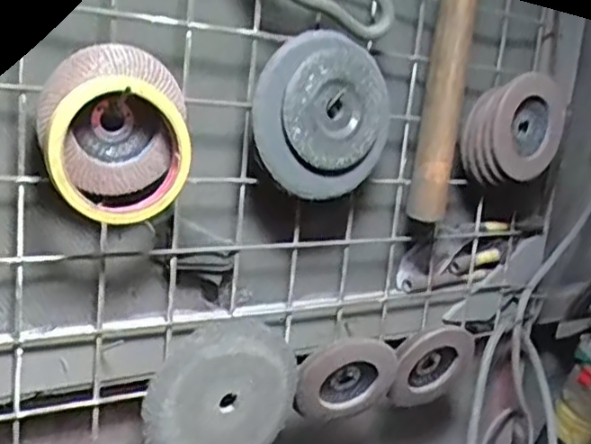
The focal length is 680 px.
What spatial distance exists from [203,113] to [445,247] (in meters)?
0.279

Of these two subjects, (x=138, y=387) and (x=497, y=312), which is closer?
(x=138, y=387)

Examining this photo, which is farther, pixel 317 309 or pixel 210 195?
pixel 317 309

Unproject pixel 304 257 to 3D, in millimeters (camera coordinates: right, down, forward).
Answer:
(8, 30, 577)

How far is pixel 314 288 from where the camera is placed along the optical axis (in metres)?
0.589

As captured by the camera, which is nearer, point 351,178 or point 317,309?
point 351,178

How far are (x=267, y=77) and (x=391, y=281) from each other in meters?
0.247

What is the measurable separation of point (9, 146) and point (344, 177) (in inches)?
9.57

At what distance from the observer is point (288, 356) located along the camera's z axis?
22.42 inches

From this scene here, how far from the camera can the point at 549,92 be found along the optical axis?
2.004 ft

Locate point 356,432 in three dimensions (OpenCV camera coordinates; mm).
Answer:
(62, 214, 694)

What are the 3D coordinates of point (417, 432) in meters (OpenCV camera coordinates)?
(0.134, 0.231, 0.747)

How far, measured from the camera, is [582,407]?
2.778ft

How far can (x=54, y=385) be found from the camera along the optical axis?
1.594 ft

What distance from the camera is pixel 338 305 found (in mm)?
600

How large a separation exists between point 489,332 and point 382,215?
7.38 inches

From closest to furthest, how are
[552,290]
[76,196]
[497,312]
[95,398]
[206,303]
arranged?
[76,196]
[95,398]
[206,303]
[497,312]
[552,290]

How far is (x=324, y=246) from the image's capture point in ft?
1.899

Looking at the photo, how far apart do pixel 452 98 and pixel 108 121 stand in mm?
277

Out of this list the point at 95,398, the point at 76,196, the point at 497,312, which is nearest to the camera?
the point at 76,196

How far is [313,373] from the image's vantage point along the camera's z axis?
0.577 meters

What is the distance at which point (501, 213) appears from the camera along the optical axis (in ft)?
2.186

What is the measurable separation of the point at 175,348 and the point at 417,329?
25.4 centimetres
